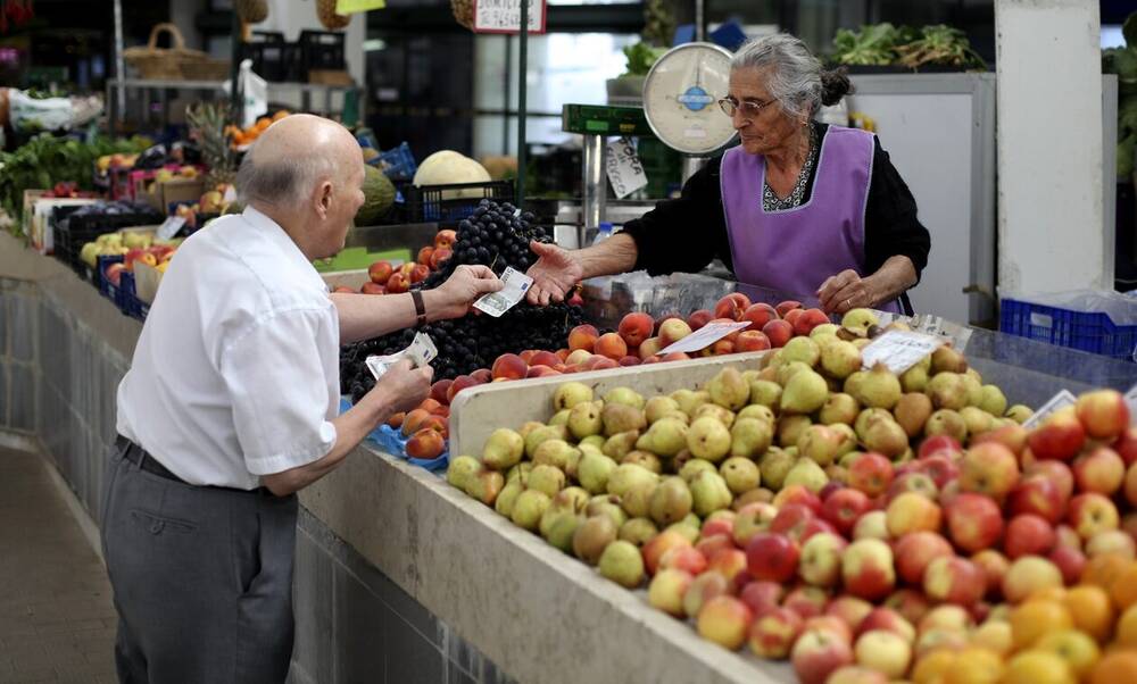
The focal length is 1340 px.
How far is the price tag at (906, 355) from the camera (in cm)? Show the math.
Edge pixels: (862, 367), (942, 342)
Actual size ≈ 15.7 cm
Apparent size = sqrt((942 - 862)^2 + (367 - 342)^2) = 84 px
Distance = focal length * actual size / apparent size = 1340 * 15.7 / 84 = 250.5 cm
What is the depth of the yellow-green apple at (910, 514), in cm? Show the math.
Edge pixels: (885, 514), (942, 514)
Actual size ≈ 7.8 cm
Apparent size = 942 - 885 = 57 px
Distance = focal length * actual size / apparent size = 1340 * 7.8 / 57 = 183.4 cm
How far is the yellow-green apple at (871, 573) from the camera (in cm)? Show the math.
Edge pixels: (868, 538), (868, 600)
Actual size ≈ 8.3 cm
Apparent size = 600 - 538 = 62 px
Distance = focal length * actual size / apparent size = 1340 * 8.3 / 62 = 179.4 cm
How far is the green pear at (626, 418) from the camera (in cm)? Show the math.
Edge pixels: (602, 420), (646, 420)
Actual size ≈ 8.3 cm
Apparent size = 646 - 602 = 44 px
Distance = focal length * actual size / apparent size = 1340 * 8.3 / 44 = 252.8 cm
